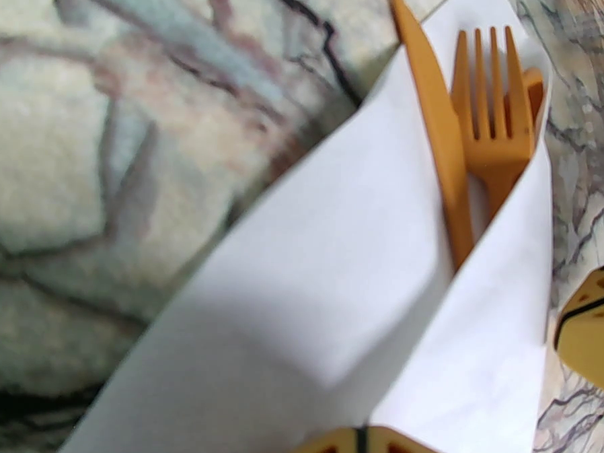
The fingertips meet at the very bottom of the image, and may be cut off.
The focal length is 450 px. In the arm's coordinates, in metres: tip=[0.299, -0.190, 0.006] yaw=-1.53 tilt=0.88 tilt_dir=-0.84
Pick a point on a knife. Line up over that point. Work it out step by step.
Knife: at (433, 114)
Where the gripper would land: (331, 427)
Offset right in the picture ~ 0.028 m
Offset up in the picture ~ 0.073 m
Picture right, in the arm's axes = (cos(yaw), sin(yaw)) = (cos(-1.53), sin(-1.53)) = (0.041, -0.999)
Picture up, in the arm's axes = (-sin(yaw), cos(yaw)) = (0.999, 0.041)
Move = offset right * picture right + offset up * picture up = 0.028 * (0.041, -0.999) + 0.073 * (0.999, 0.041) = (0.074, -0.025) m
New position = tip + move = (0.299, -0.190) + (0.074, -0.025) = (0.373, -0.215) m
Length of the move = sqrt(0.074**2 + (-0.025)**2) = 0.078 m
Lined up to begin with (within 0.02 m)? 0.078 >= 0.02, so no
